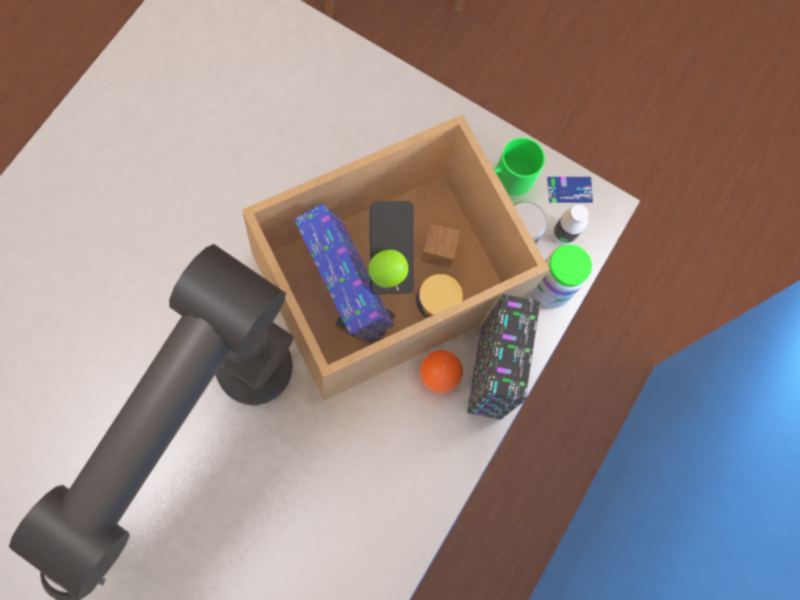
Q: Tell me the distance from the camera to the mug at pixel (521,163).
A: 1.78 m
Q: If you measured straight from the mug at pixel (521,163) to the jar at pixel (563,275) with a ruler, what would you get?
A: 0.30 m
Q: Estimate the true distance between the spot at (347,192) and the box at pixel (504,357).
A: 0.40 m
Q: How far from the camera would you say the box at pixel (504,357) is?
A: 1.46 m
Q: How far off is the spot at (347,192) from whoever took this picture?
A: 1.60 m
